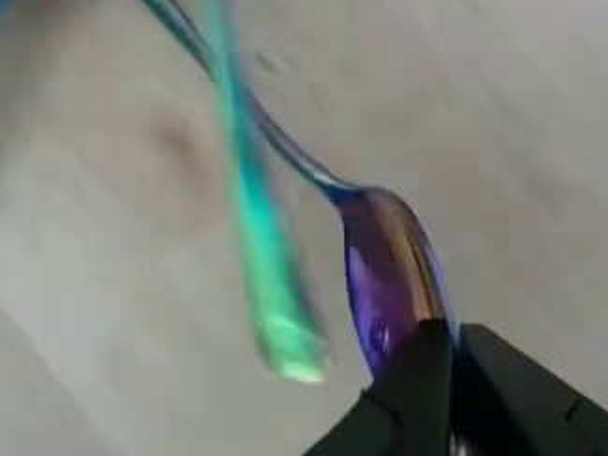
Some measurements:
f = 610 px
I'd like the distance from the camera to the point at x=158, y=144. A rough figure will do.
Answer: 16 centimeters.
What's the range from the camera to the point at x=159, y=370? A rough figure will do.
Answer: 17 centimeters.
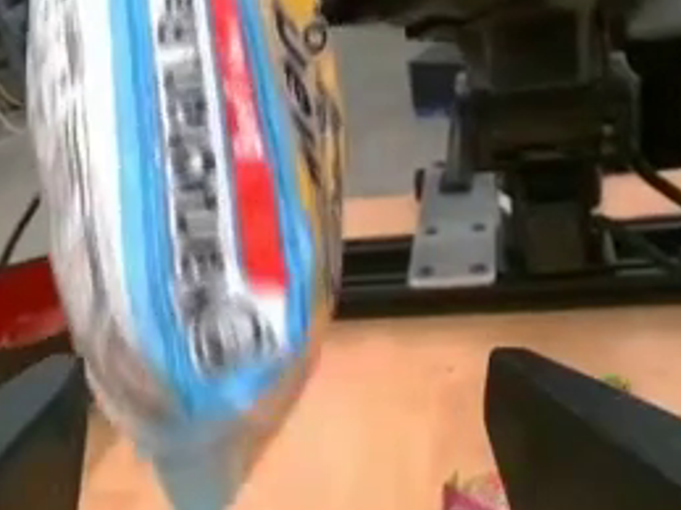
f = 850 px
I'd like the distance from the camera to the point at x=377, y=114. A rough figure will do.
Answer: 340 centimeters.
What's the range from the camera to the packet @ x=193, y=143? A rough figure will do.
Answer: 11 centimeters.
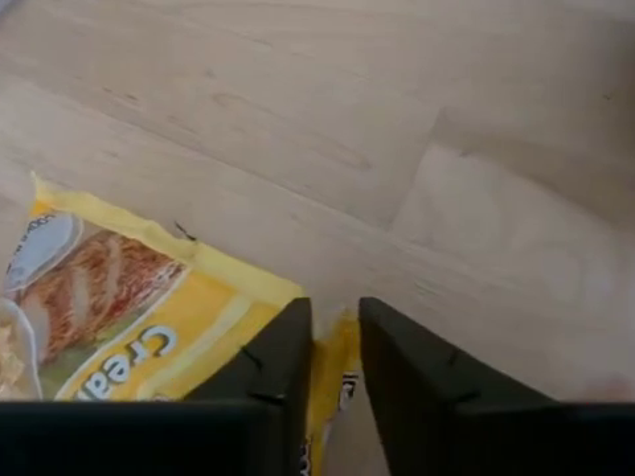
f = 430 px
I'd like the distance from the camera to the packet @ x=106, y=317. A rough figure will do.
Answer: 11 centimeters.
What's the range from the camera to the point at x=241, y=202? A rough figure will do.
Answer: 15 centimeters.
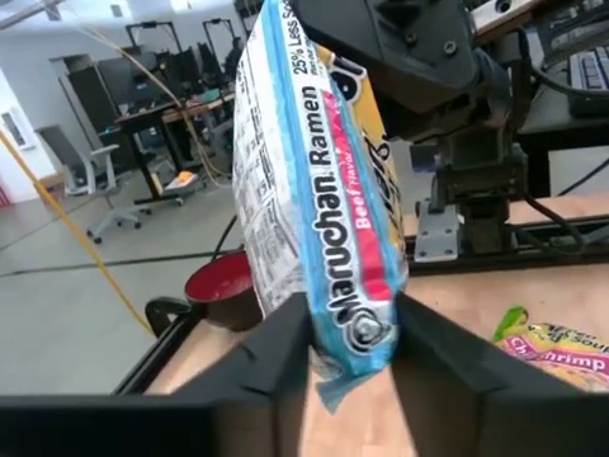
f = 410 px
I'd like the distance from the camera to the packet @ x=321, y=191. A rough figure will do.
Answer: 10 centimeters.
What's the range from the camera to the point at x=19, y=391? A rough figure will do.
Answer: 205 centimeters.
